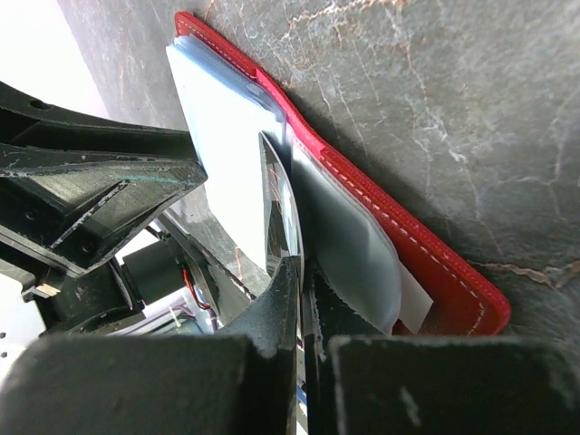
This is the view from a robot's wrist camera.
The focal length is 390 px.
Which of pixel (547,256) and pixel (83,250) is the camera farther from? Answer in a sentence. The farther one is pixel (83,250).
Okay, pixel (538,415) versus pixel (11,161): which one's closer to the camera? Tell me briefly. Pixel (538,415), it seems.
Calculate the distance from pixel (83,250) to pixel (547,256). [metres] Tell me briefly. 0.201 m or so.
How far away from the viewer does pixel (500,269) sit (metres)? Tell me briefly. Around 0.077 m.
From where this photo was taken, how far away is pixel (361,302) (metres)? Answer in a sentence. The camera is 0.114 m from pixel (361,302).
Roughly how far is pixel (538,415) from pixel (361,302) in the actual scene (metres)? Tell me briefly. ~0.086 m
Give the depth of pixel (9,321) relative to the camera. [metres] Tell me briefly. 0.385 m from the camera.
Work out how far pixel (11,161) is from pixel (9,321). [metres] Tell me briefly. Around 0.297 m.
